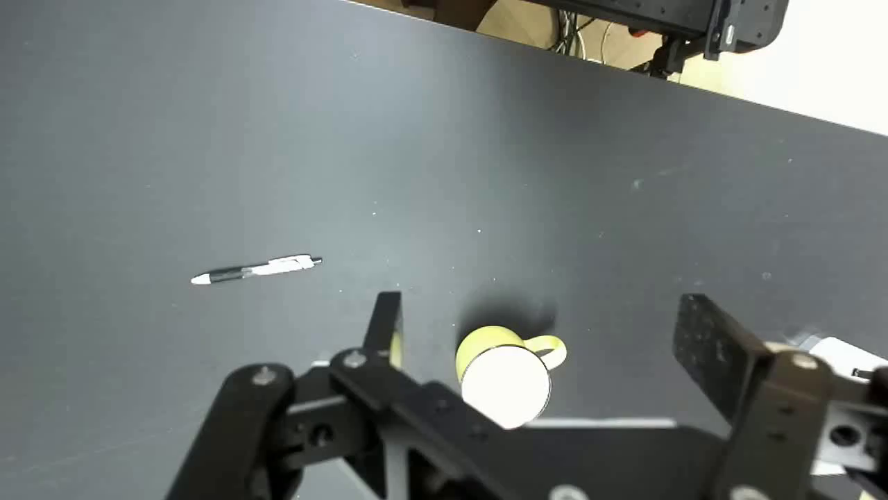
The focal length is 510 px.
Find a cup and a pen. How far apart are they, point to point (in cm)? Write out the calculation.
Cup: at (501, 365), depth ≈ 52.5 cm
Pen: at (294, 262), depth ≈ 57.2 cm
Difference across the image ≈ 25.0 cm
Depth difference = 57.2 - 52.5 = 4.7 cm
Straight-line distance = sqrt(difference across the image^2 + depth difference^2) = sqrt(25.0^2 + 4.7^2) = 25.4 cm
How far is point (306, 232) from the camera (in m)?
0.568
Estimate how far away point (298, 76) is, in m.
0.539
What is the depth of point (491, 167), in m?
0.578
